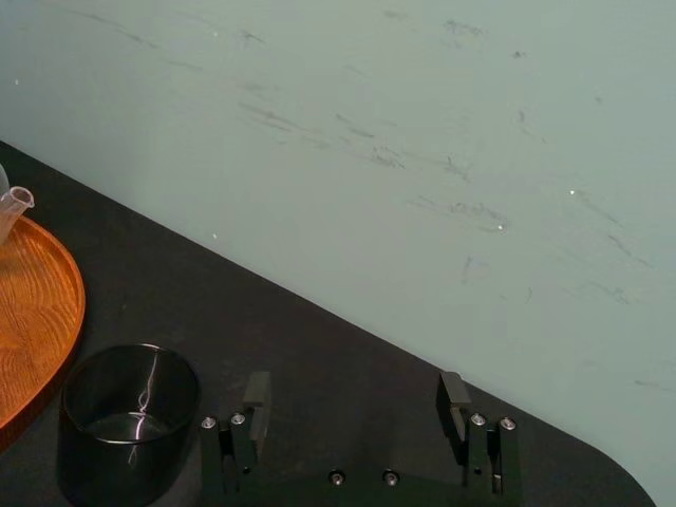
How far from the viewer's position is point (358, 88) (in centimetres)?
36.7

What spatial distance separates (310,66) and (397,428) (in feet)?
1.054

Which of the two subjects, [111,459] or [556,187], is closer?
[111,459]

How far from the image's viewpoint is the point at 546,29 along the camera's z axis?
1.018 ft

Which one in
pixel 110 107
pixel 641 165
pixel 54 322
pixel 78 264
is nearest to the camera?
pixel 54 322

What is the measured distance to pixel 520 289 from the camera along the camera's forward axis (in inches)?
15.14

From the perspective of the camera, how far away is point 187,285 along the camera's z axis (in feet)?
1.293

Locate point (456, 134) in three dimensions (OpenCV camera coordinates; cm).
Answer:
(10.0, -10.7, 35.5)

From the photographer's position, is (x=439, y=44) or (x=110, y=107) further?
(x=110, y=107)

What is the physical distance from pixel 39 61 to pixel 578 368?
65.3cm

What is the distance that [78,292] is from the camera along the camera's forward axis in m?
0.312

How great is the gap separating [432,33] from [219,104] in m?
0.212

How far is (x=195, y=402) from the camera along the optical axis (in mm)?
218

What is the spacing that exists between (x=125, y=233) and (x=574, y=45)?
43.9 centimetres

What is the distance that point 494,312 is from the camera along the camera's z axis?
399 mm

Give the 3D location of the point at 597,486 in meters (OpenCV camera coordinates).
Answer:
(0.222, 0.196, 0.356)

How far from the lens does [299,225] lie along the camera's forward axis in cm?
43.2

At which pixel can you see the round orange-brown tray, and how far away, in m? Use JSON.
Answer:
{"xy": [37, 306], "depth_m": 0.302}
